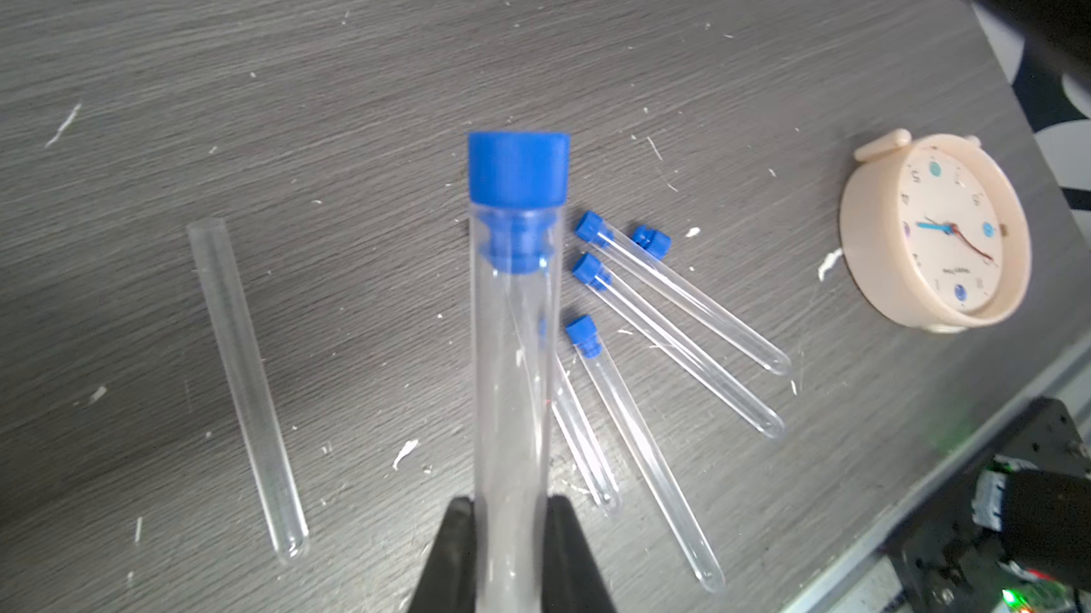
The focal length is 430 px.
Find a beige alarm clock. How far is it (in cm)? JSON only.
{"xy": [942, 235], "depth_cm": 29.0}
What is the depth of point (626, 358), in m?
0.25
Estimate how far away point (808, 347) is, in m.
0.28
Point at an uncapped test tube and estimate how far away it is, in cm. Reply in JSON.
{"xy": [247, 390], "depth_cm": 19.9}
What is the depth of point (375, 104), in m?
0.24
